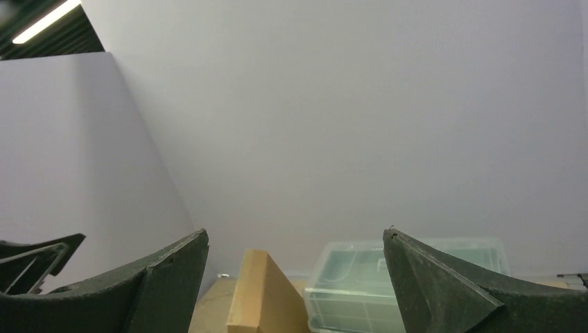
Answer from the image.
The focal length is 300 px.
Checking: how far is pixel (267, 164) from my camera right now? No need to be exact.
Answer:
Estimated at 94 cm.
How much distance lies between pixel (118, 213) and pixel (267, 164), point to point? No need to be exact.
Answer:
Close to 49 cm.
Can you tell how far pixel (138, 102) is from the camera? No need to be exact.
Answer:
That's 104 cm.
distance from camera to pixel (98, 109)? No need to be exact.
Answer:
It's roughly 92 cm from the lens.
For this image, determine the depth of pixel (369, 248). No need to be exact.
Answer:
About 72 cm from the camera.
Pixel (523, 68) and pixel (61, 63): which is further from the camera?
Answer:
Pixel (61, 63) is farther.
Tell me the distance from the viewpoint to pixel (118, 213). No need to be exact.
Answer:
Pixel (118, 213) sits about 93 cm away.
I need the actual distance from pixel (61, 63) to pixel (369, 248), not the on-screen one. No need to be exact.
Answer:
98 cm or so.
